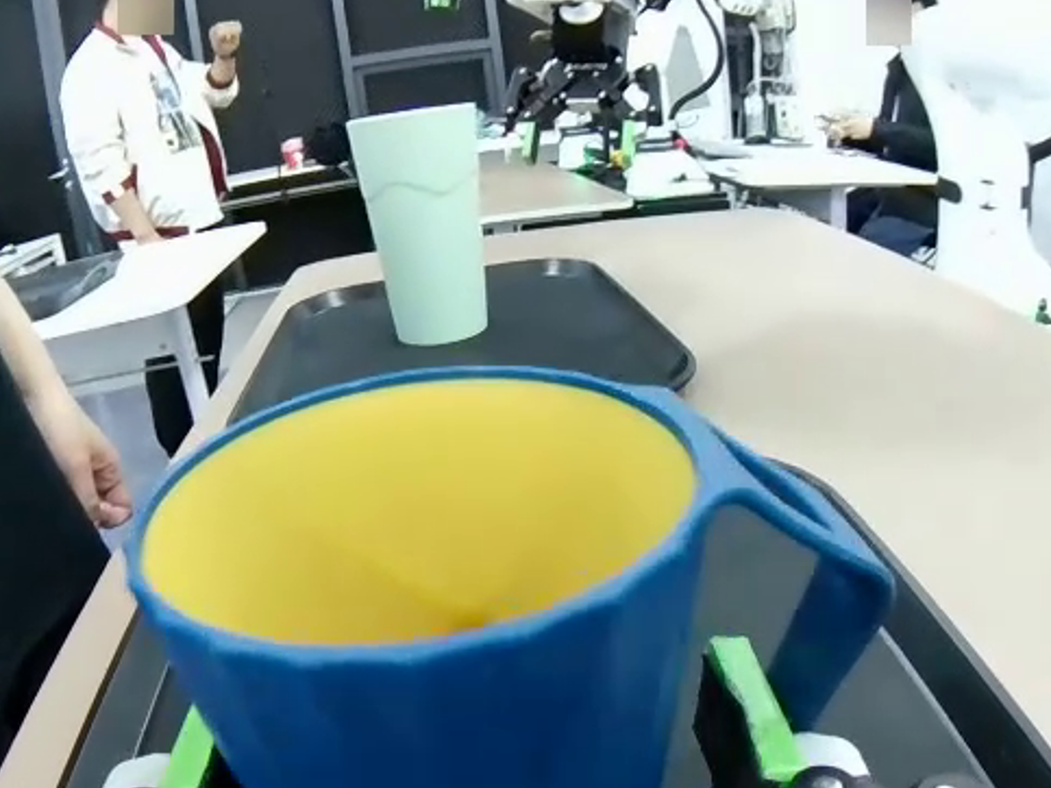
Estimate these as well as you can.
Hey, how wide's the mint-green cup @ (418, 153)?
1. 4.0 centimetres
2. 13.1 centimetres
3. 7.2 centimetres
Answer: 3. 7.2 centimetres
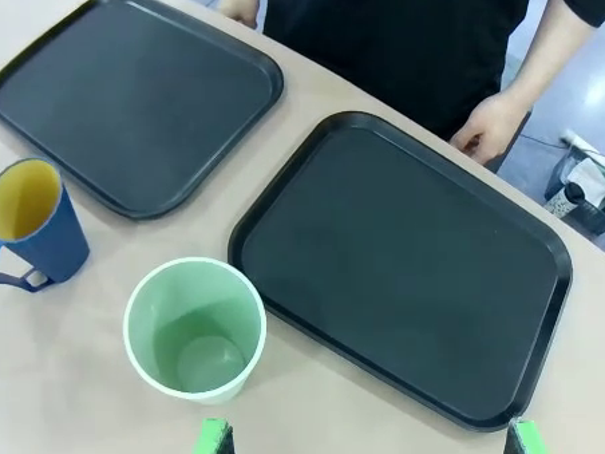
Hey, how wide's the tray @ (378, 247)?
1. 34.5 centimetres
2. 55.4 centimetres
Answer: 1. 34.5 centimetres
